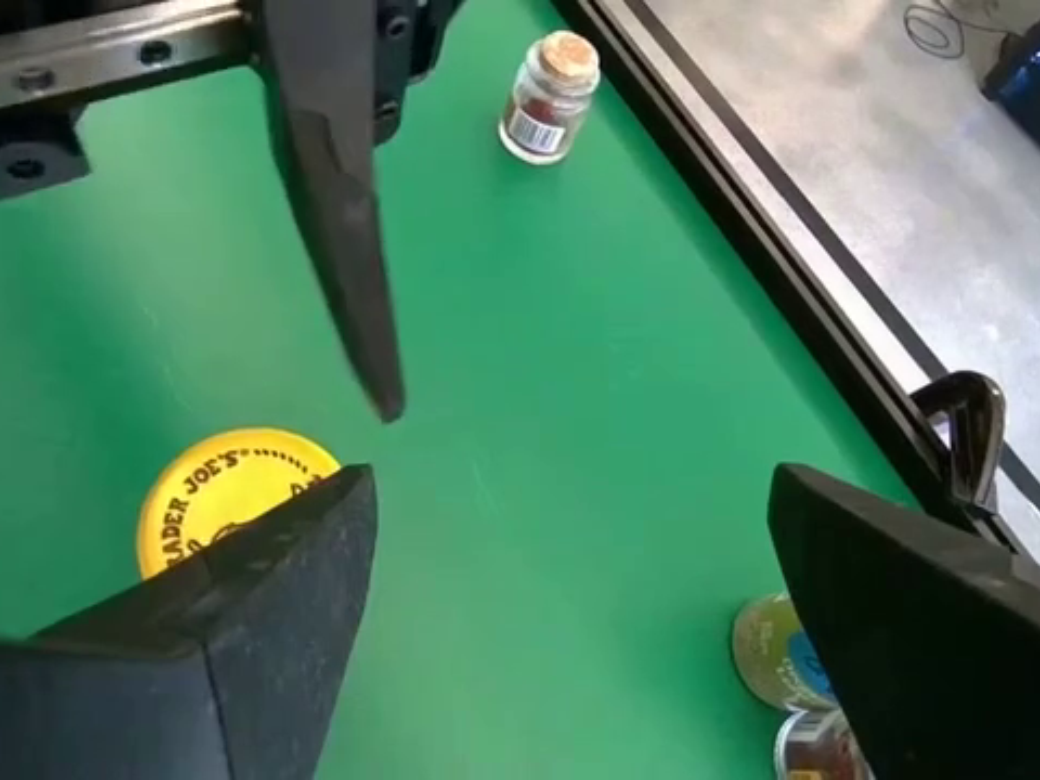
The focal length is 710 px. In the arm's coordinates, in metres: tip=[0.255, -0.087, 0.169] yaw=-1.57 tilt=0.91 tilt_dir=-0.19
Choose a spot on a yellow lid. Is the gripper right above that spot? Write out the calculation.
Yellow lid: at (237, 492)
Going straight down, the gripper lands at: (415, 673)
Gap right in the image ~ -0.058 m
Gap up in the image ~ 0.020 m
Image right, in the arm's axes = (cos(yaw), sin(yaw)) = (cos(-1.57), sin(-1.57)) = (0.001, -1.000)
Image up, in the arm's axes = (-sin(yaw), cos(yaw)) = (1.000, 0.001)
Move = gap right * image right + gap up * image up = -0.058 * (0.001, -1.000) + 0.020 * (1.000, 0.001) = (0.020, 0.058) m
New position = tip + move = (0.255, -0.087) + (0.020, 0.058) = (0.275, -0.029) m
Length of the move = sqrt(0.020**2 + 0.058**2) = 0.061 m
Lined up (within 0.02 m)? 0.061 >= 0.02, so no
